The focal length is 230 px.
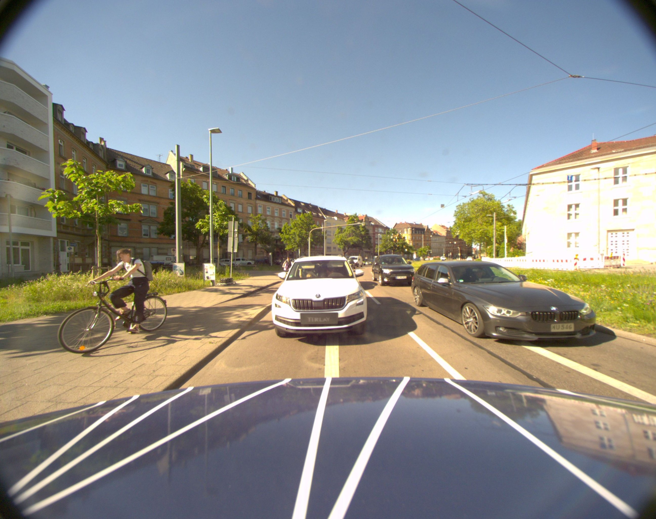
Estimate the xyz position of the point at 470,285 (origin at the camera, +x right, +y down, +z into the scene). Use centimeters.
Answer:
(366, 62, 597)

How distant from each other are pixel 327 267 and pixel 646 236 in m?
39.5

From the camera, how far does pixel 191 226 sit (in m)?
28.3

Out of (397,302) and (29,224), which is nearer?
(397,302)

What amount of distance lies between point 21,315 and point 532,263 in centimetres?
3234

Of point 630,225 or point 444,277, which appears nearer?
point 444,277

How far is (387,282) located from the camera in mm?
11629

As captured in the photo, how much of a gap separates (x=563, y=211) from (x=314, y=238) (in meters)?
36.1

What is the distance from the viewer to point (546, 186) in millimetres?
29786

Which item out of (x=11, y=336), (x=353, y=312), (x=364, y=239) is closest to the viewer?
(x=353, y=312)

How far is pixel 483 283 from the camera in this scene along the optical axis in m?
5.89

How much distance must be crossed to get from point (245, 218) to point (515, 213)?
63.0 m

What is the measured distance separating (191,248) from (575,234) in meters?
59.9

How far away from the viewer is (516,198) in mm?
16336

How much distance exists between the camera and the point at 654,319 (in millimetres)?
4575

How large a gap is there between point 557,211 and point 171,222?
158 feet

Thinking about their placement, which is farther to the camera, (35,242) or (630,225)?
(630,225)

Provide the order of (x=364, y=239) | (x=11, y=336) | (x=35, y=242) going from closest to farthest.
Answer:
(x=11, y=336)
(x=35, y=242)
(x=364, y=239)

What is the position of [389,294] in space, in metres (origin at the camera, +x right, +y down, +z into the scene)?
(2.70, 1.45, 10.32)

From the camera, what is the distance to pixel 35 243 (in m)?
22.9

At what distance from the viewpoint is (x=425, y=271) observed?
676 centimetres

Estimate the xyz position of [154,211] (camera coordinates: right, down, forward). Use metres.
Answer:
(-30.57, -8.83, 40.37)

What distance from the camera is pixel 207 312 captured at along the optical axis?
7292 millimetres
